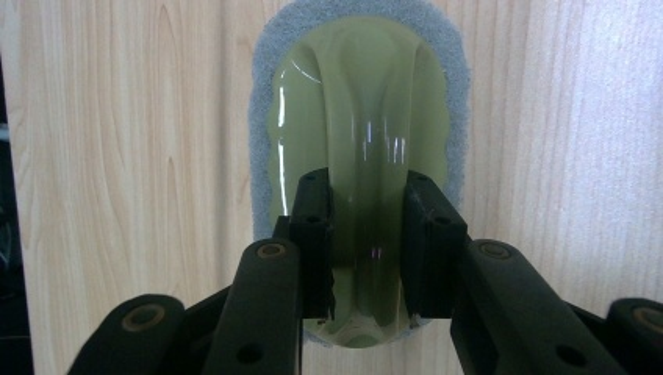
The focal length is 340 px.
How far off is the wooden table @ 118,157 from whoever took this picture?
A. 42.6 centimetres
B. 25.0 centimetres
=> B
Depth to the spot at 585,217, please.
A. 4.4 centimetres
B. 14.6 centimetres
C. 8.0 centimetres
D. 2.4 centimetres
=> B
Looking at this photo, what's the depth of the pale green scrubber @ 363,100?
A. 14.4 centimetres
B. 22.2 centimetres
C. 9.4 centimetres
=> C
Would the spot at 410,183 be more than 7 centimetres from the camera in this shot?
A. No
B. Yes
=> B
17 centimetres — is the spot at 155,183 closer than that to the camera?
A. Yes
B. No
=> B
